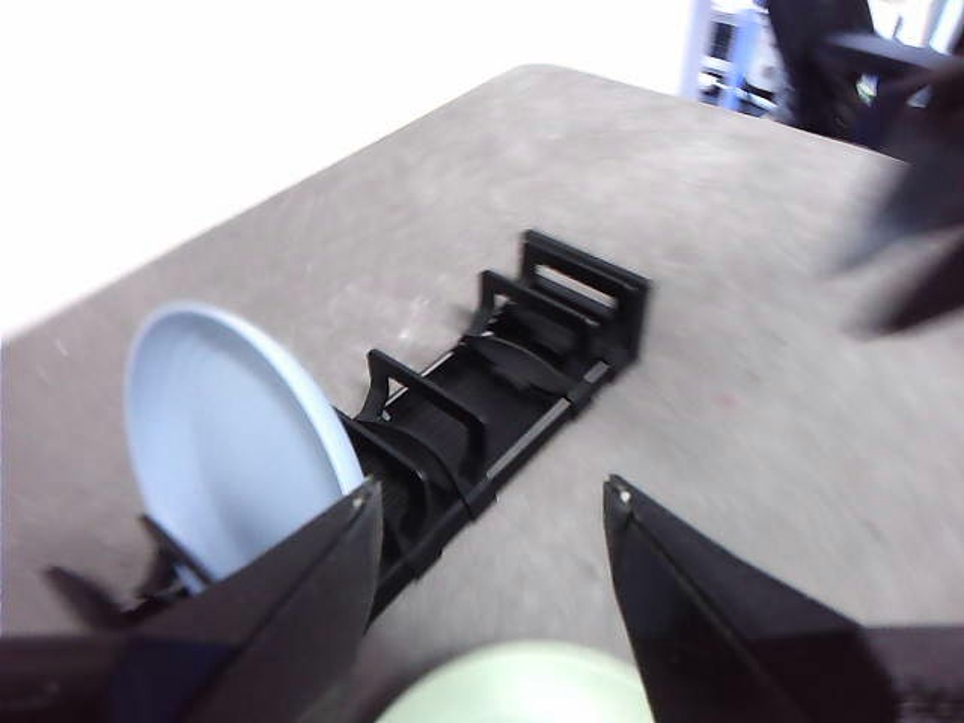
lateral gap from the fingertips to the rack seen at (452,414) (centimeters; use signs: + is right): -2.6
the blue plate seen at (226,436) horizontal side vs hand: left
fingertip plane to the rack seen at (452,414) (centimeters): 27.9
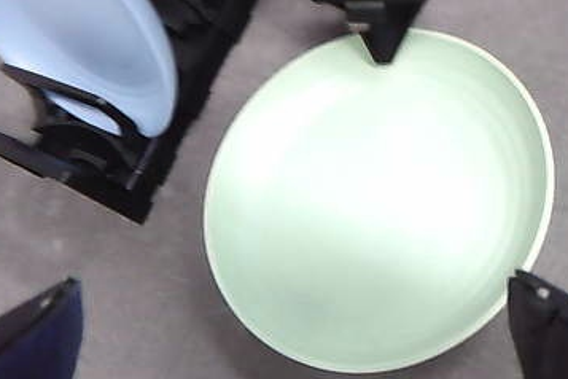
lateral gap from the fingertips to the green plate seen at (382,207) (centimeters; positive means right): 4.9
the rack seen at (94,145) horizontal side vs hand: left
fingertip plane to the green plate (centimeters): 26.3
